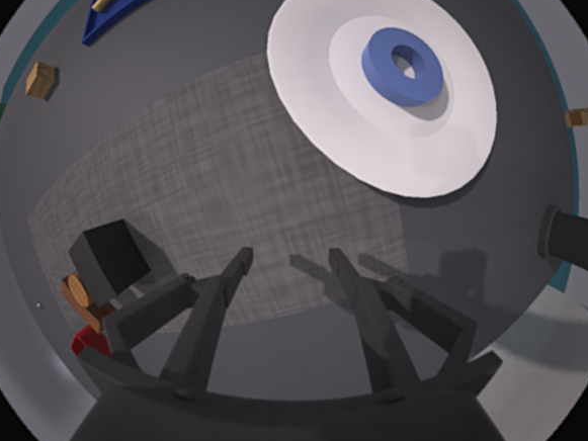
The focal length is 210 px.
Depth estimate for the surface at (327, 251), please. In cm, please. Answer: Around 16.6 centimetres.
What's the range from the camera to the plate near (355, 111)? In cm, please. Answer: Around 13.9 centimetres.
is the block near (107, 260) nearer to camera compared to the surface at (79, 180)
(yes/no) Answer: Yes.
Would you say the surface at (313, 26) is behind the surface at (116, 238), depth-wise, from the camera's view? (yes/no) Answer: No.
